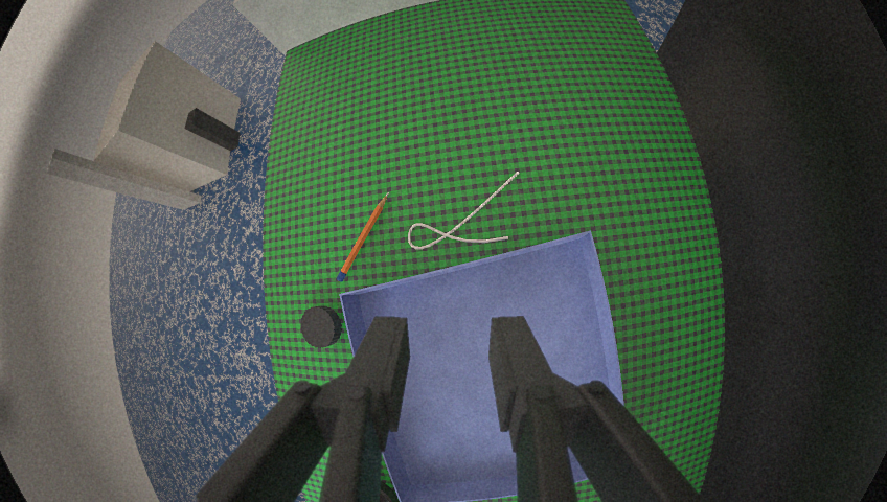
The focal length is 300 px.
1. Gripper needs to go left or right to reach the pencil at column 361, row 240?
[1] right
[2] left
2
2. Work out where to send the fingers, relative to themselves, to reach the spot at column 424, row 349.
[1] 28 mm to the right; 158 mm down; 195 mm forward
[2] 28 mm to the left; 158 mm up; 195 mm forward
[3] 28 mm to the left; 158 mm down; 195 mm forward
[4] 28 mm to the right; 158 mm up; 195 mm forward
3
3. my fingertips and the tray at column 454, row 362: how far apart?
[1] 144 mm
[2] 737 mm
[3] 248 mm
[4] 428 mm
3
4. can u tell if the cap at column 320, row 326 is left or right of gripper
[1] left
[2] right
1
5. Would you need to slide right to line up with the spot at column 507, row 270?
[1] Yes
[2] No
1
6. what is distance of the pencil at column 361, row 240 to the camera
[1] 186 mm
[2] 368 mm
2
